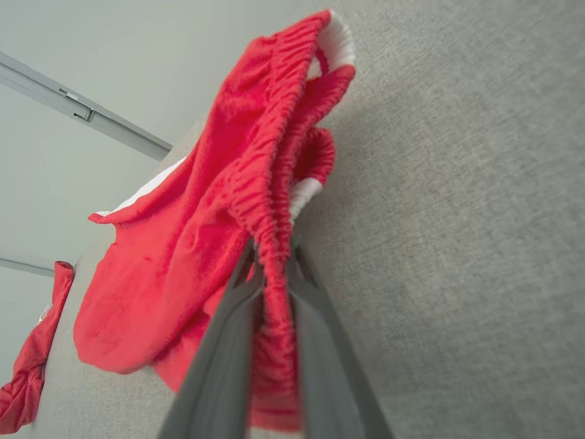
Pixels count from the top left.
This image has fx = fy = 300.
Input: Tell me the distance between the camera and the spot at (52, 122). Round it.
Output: 60 cm
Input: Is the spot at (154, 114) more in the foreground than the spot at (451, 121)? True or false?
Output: False
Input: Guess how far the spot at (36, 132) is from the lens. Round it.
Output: 61 cm
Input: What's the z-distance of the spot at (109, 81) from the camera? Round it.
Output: 55 cm
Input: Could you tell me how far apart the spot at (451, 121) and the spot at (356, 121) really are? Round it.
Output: 4 cm
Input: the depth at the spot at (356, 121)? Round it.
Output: 15 cm
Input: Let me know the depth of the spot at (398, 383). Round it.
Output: 10 cm
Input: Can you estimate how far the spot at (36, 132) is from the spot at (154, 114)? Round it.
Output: 28 cm
